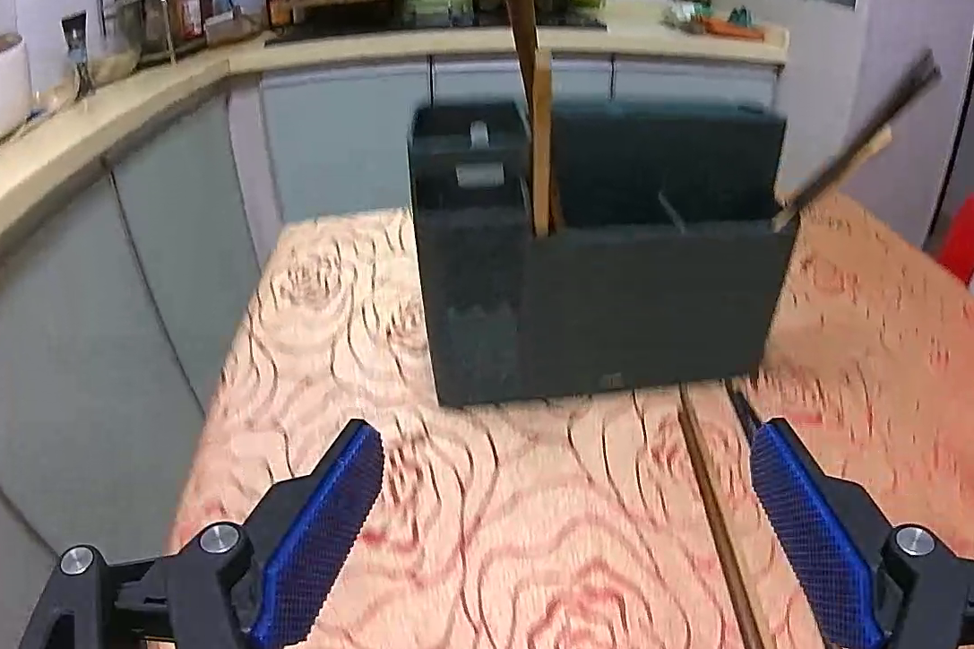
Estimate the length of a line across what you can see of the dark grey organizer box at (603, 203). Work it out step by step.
Actual size ≈ 16.8 cm
Endpoints: (594, 102), (620, 389)
Apparent size = √((620 - 594)² + (389 - 102)²) = 288 px
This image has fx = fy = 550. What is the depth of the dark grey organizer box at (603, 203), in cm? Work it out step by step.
Distance = focal length · actual size / apparent size = 550 · 16.8 / 288 = 32.1 cm
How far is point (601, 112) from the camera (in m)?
0.28
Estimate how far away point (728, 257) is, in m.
0.29
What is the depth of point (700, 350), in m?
0.33
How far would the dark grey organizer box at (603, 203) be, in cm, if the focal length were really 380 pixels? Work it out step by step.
Distance = focal length · actual size / apparent size = 380 · 16.8 / 288 = 22.2 cm
